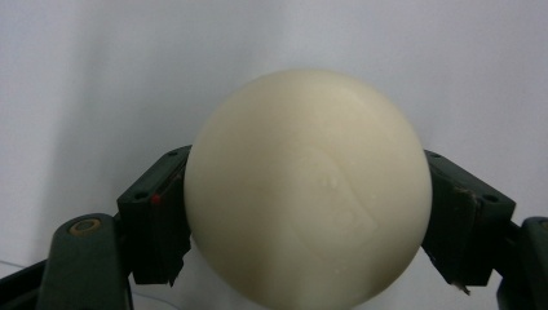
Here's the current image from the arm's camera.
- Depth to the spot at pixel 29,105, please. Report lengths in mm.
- I'd say 106 mm.
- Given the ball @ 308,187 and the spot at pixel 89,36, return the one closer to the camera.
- Pretty sure it's the ball @ 308,187.
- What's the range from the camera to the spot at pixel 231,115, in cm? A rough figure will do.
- The spot at pixel 231,115 sits about 7 cm away.
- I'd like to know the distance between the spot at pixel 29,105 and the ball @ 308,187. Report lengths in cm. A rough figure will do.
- Just about 11 cm.
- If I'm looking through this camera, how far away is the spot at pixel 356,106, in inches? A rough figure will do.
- About 3 in.
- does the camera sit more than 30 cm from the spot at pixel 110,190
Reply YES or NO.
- NO
